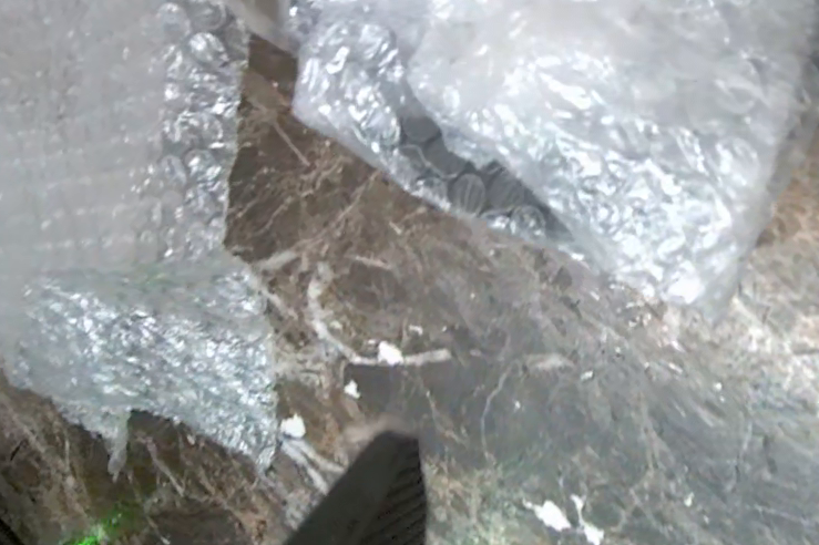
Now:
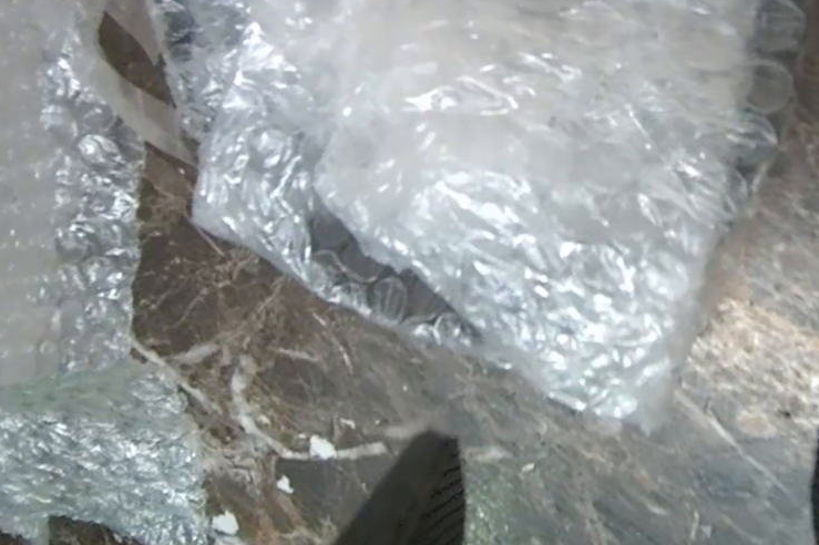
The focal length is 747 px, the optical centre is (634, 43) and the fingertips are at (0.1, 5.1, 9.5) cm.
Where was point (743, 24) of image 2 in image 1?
out of view
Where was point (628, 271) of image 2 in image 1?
[703, 156]
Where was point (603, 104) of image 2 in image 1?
out of view
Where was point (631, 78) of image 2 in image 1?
out of view
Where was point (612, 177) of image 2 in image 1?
[692, 65]
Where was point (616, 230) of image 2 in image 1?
[694, 115]
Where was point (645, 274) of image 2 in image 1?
[719, 159]
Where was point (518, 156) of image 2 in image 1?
[603, 46]
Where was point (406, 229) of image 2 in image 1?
[494, 112]
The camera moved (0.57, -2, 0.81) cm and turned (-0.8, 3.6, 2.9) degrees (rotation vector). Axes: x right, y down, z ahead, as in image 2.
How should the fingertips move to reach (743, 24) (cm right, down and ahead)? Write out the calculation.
In image 1: out of view, so can't triangulate
Depth ~ 12.2 cm
Right of the camera = (x - centre x) * depth / focal length = (743 - 634) * 12.2 / 747 = 1.8 cm
Down from the camera = (y - centre y) * depth / focal length = (24 - 43) * 12.2 / 747 = -0.3 cm
From the fingertips = (right, down, depth) - fingertips = (1.8, -0.3, 12.2) - (0.1, 5.1, 9.5) = (1.7, -5.4, 2.7) cm
Is that point where the fingertips would close? no
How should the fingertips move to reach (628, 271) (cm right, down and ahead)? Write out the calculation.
In image 1: (703, 156)
Lens distortion: small
With the camera's turn undone = (703, 156) rotated by (0.8, -3.6, -2.9) degrees = (661, 142)
Shift in y = 142 - 271 = -129 px
Pixels from centre = 142 - 43 = 99 px
Depth = (focal length * move down - pixels from centre * move ahead) / shift = (747 * (-2) - 99 * 0.81) / (-129) = (-1494 - 80.19) / (-129) = -1574.19 / (-129) = 12.2 cm
Right of the camera ~ -0.1 cm
Down from the camera ~ 3.5 cm
From the fingertips = (right, down, depth) - fingertips = (-0.1, 3.5, 12.2) - (0.1, 5.1, 9.5) = (-0.2, -1.6, 2.7) cm
Is that point where the fingertips would close? no
